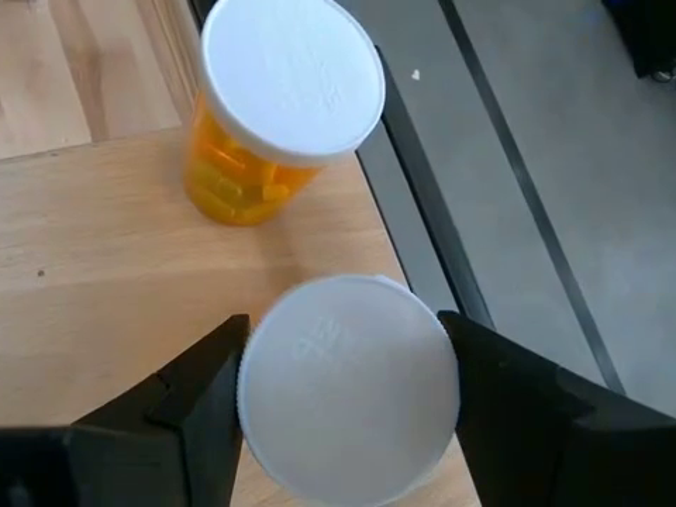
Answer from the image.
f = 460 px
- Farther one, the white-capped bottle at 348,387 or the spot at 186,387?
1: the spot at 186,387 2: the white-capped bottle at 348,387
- 2
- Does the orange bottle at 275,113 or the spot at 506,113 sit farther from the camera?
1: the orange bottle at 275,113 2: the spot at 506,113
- 2
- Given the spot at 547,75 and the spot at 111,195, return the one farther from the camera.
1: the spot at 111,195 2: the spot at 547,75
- 2
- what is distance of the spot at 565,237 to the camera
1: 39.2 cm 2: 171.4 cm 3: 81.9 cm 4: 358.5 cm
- 2
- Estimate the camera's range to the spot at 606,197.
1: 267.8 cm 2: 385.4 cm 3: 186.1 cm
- 3
